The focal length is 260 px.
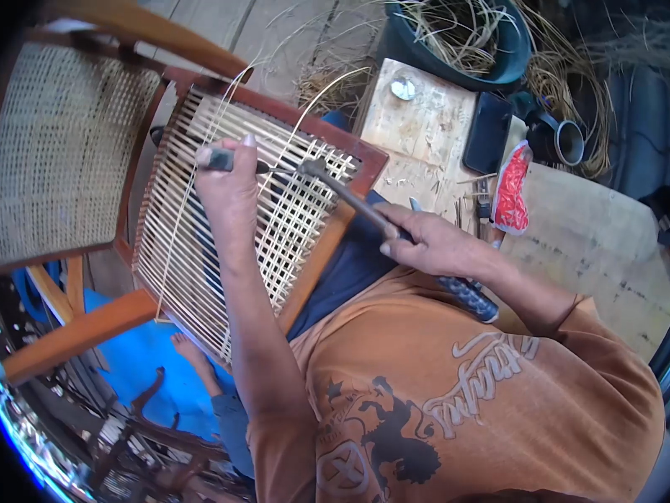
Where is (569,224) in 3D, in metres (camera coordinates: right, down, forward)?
(0.398, -0.044, 0.302)

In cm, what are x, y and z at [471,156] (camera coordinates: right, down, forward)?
(24.2, -17.2, 39.4)

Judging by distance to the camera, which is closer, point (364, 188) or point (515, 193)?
point (364, 188)

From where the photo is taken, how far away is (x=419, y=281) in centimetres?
34.6

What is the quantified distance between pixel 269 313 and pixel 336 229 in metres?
0.144

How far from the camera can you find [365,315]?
1.084 feet

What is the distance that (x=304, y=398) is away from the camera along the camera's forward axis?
283 mm

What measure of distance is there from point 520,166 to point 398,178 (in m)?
0.248

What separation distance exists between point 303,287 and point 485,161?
390mm

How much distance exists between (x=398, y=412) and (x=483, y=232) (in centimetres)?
38.4

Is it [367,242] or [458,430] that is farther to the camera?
[367,242]

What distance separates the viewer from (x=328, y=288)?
0.387 m

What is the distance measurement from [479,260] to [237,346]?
0.275 metres

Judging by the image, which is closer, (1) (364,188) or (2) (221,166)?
(2) (221,166)

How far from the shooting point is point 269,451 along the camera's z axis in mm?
211

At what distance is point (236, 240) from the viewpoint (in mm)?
242

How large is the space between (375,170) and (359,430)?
29.7cm

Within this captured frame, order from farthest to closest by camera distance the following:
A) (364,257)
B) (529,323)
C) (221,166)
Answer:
(364,257) → (529,323) → (221,166)

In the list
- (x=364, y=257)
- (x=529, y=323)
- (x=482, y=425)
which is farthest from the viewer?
(x=364, y=257)

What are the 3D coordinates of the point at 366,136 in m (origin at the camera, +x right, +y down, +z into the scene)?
(0.052, -0.196, 0.406)

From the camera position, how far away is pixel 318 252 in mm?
359

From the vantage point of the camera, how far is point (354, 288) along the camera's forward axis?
37.9 cm

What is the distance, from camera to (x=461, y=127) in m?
0.389
